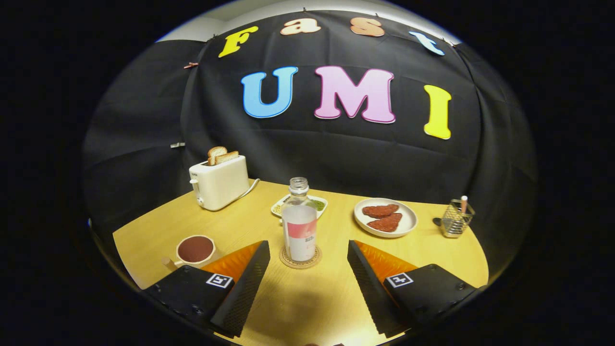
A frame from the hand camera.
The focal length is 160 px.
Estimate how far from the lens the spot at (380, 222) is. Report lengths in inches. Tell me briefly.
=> About 15.2 in from the camera.
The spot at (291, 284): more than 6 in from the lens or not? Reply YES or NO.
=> YES
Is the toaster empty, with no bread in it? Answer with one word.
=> No
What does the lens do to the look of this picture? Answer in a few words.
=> Fisheye distortion with black corners
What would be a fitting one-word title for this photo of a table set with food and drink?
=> Breakfast
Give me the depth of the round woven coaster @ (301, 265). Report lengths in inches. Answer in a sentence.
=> Its depth is about 10.6 in.
